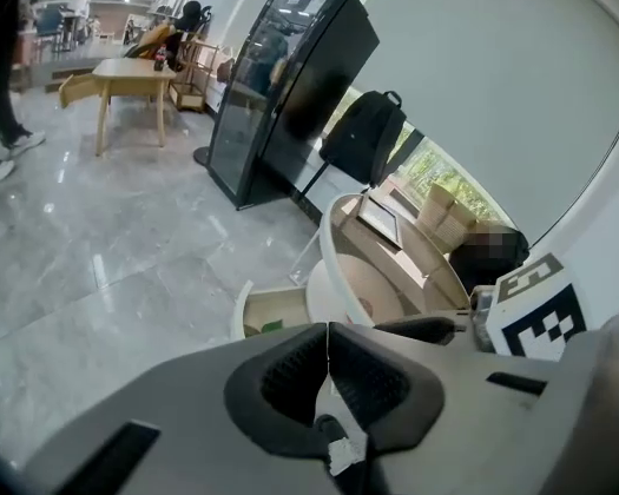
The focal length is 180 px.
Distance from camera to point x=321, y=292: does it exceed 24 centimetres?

Yep.

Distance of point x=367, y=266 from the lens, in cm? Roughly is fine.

About 34 centimetres.

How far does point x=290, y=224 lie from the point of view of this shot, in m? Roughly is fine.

About 1.04 metres.

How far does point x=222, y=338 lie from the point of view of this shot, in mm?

About 532 millimetres.

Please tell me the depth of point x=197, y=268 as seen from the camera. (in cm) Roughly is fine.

About 63 centimetres.

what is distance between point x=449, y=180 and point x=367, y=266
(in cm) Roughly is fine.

About 108 centimetres.

